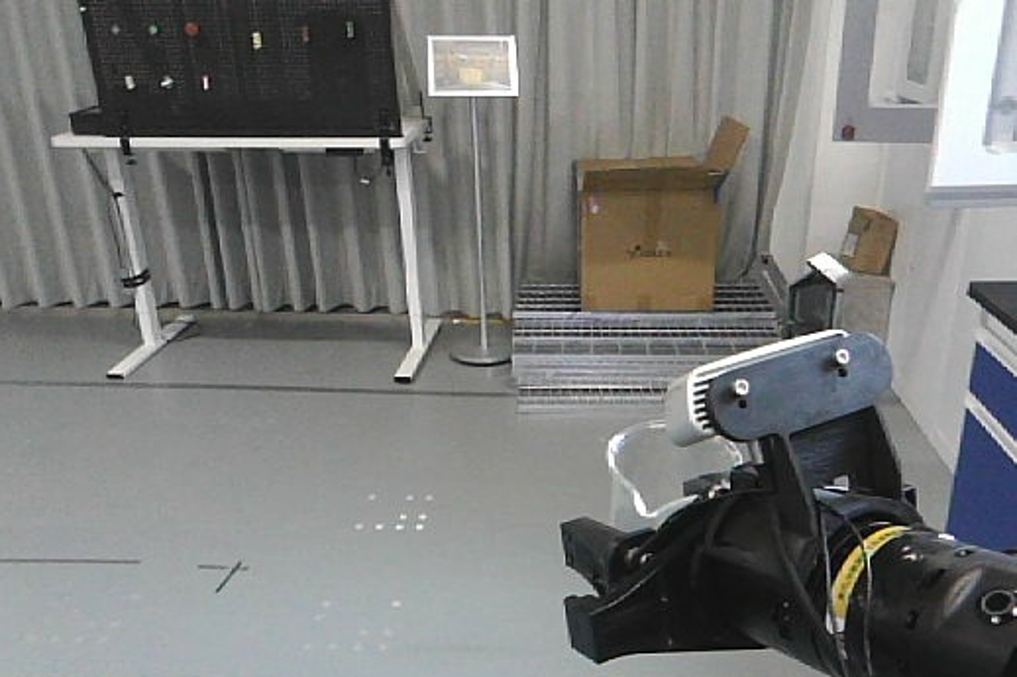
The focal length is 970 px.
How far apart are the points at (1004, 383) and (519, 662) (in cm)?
111.6
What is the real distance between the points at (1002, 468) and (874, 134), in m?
1.281
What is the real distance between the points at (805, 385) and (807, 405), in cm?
0.7
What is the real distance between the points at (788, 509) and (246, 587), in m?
2.208
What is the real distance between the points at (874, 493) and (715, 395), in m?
0.075
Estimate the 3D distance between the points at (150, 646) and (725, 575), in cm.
210.0
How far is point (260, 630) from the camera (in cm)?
217.8
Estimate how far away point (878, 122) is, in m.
2.718
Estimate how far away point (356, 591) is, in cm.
231.4
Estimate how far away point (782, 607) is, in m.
0.331
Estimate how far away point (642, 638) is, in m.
0.350
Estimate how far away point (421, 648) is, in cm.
212.4
